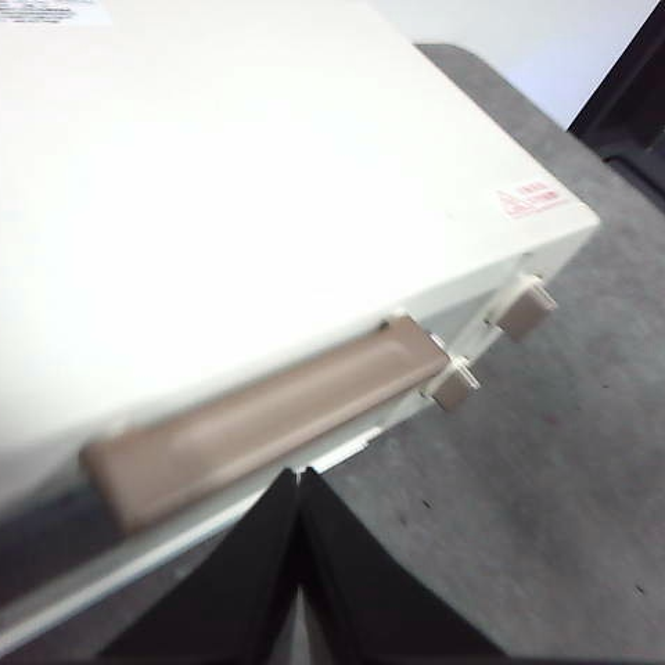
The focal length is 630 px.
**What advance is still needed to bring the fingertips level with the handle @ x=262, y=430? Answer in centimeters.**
6.5 centimeters from the fingertips.

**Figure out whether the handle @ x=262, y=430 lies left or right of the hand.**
Looks like left.

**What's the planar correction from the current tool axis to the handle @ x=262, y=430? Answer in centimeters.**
It's 1.2 centimeters to the left and 2.4 centimeters down.

